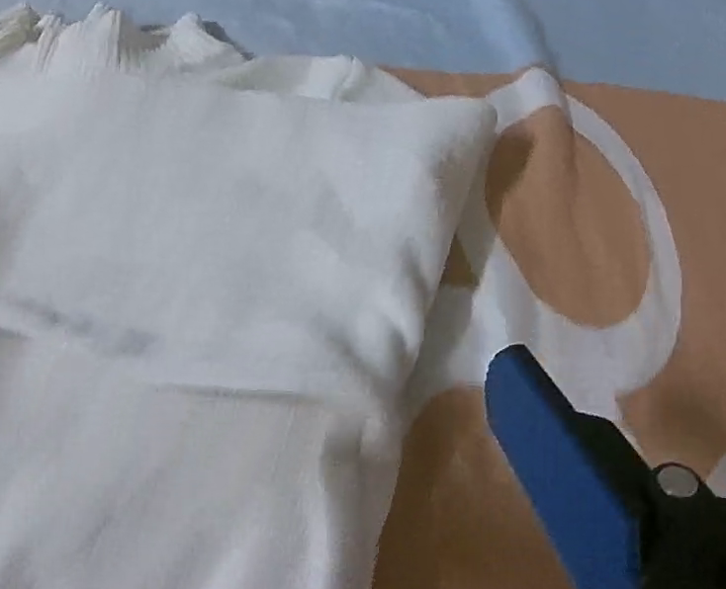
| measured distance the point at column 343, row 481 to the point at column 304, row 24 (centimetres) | 24 |
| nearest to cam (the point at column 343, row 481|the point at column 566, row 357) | point at column 343, row 481 |
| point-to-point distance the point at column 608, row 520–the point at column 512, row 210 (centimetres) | 18 |
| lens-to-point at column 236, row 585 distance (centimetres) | 15 |
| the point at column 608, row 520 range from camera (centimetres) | 8 |
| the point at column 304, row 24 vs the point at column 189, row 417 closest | point at column 189, row 417 |
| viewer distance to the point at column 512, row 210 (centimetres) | 24 |
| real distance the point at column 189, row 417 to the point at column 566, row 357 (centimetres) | 13 |
